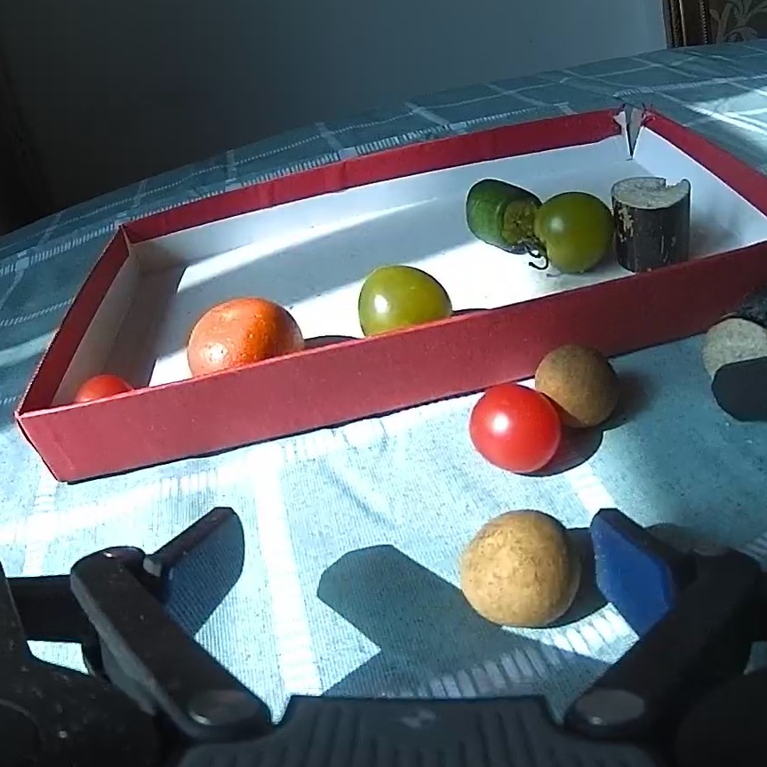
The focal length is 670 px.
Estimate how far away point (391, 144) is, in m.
0.493
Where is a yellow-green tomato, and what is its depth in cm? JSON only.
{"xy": [403, 300], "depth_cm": 23.6}
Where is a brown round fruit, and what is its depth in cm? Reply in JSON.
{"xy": [577, 387], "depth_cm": 19.4}
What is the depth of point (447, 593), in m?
0.165
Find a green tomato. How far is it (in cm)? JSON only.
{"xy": [572, 231], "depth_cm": 27.2}
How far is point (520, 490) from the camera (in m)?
0.191
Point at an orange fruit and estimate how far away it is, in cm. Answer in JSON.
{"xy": [243, 336], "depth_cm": 22.7}
